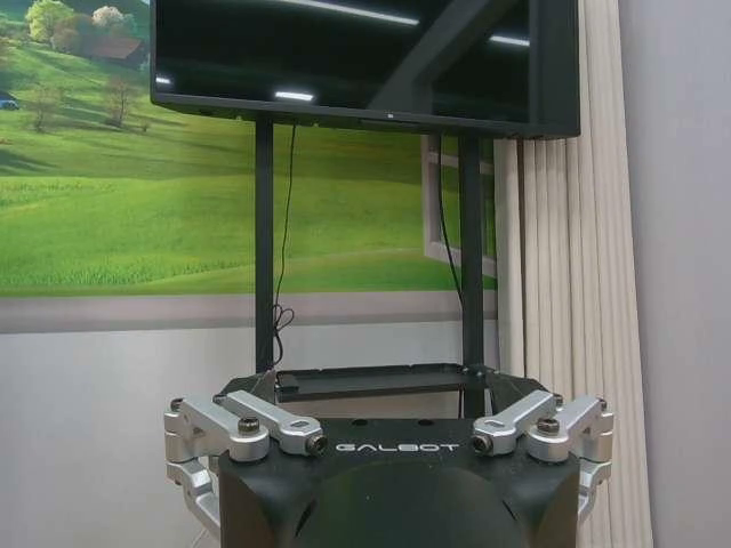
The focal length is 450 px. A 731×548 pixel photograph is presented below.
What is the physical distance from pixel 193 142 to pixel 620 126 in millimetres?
1117

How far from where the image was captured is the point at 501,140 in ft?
3.847

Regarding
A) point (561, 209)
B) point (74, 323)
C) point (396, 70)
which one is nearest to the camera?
point (396, 70)

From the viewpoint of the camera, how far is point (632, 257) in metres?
1.179

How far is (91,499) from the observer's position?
1.053 m

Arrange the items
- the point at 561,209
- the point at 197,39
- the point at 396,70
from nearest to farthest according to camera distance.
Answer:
the point at 197,39 → the point at 396,70 → the point at 561,209

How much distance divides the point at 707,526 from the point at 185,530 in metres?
1.239

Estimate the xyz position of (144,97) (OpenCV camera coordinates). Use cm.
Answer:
(-52.8, -44.4, 108.8)

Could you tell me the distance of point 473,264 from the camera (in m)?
1.128

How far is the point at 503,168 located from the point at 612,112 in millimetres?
338

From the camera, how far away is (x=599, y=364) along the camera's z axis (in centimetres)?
115.1

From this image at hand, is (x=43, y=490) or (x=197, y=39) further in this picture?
(x=43, y=490)

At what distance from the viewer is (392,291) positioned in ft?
3.926

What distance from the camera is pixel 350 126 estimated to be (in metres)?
0.985

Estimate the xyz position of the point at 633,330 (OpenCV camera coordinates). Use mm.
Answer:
(721, 137, 1172)

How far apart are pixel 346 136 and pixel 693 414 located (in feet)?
3.596

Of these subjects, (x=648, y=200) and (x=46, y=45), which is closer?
(x=46, y=45)

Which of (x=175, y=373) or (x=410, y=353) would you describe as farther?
(x=410, y=353)

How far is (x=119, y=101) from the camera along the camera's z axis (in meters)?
1.081

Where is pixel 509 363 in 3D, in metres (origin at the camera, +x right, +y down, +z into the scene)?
(0.380, 0.216, 1.133)

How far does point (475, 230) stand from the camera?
1129mm

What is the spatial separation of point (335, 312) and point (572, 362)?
627mm

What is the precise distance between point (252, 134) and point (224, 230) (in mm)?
257
